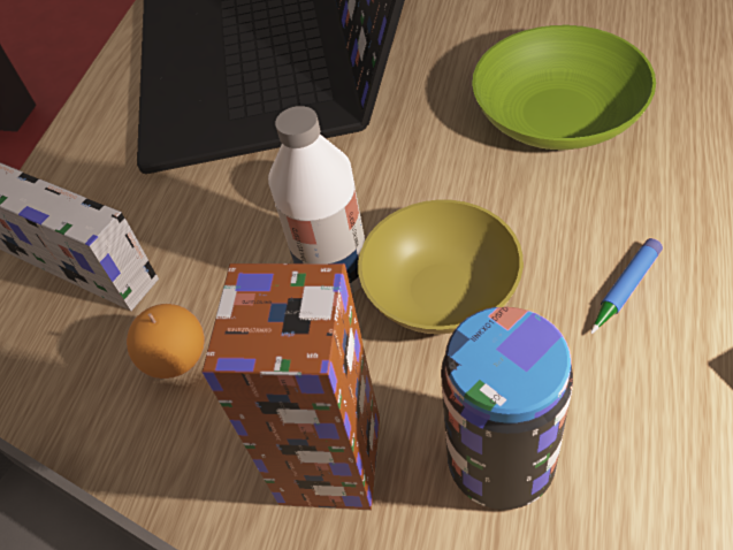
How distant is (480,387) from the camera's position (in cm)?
42.5

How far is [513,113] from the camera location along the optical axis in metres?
0.764

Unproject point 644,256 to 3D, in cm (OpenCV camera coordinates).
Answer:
(23.0, -1.6, 62.6)

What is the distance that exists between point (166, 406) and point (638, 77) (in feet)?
1.757

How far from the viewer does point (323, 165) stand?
21.77 inches

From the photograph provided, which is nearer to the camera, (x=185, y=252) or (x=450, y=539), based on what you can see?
(x=450, y=539)

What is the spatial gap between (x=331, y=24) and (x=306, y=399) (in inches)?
23.26

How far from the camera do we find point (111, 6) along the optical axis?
2.181 m

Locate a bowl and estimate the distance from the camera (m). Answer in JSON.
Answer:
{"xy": [563, 86], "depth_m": 0.780}

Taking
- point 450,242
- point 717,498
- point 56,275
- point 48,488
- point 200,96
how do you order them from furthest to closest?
point 200,96
point 56,275
point 450,242
point 48,488
point 717,498

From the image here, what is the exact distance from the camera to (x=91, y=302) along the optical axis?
2.254 feet

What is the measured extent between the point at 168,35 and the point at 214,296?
1.305 ft

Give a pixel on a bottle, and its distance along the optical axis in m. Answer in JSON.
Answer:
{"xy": [315, 196], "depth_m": 0.558}

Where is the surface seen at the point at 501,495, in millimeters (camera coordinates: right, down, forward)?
(89, 146, 503)

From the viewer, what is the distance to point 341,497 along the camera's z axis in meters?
0.525

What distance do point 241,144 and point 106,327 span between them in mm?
232

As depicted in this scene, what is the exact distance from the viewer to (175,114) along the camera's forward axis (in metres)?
0.815

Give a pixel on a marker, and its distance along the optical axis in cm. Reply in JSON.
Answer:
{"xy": [627, 281], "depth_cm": 61.3}

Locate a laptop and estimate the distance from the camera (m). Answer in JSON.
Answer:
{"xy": [254, 73], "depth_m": 0.841}

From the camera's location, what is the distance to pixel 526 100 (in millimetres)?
774

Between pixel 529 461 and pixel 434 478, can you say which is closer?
pixel 529 461
